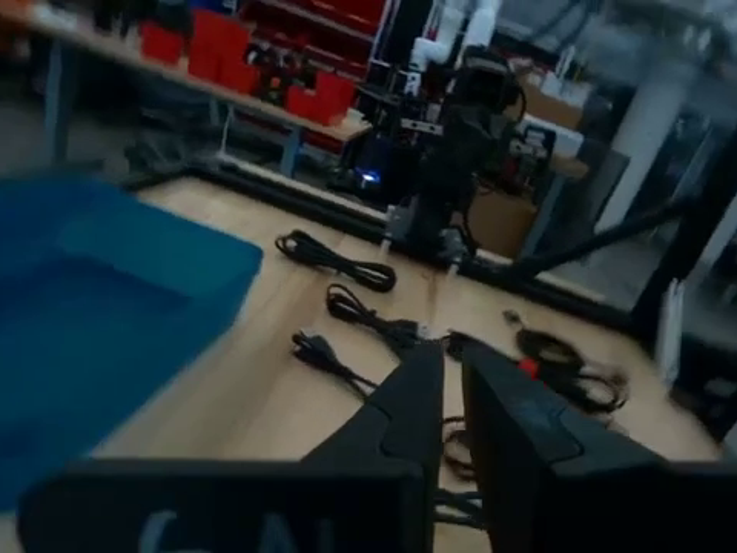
Estimate the distance from the camera to the spot at 619,452. Measure in feet. 0.2
is the spot at 667,114 nearer to camera compared to the spot at 140,420 no
Quick one: depth of the spot at 633,111? Measure in feet. 12.8
What is the depth value of the spot at 307,114? Measure in feet. 7.3
Which of the spot at 528,72 or the spot at 541,49 is the shorter distance from the camera? spot at 528,72
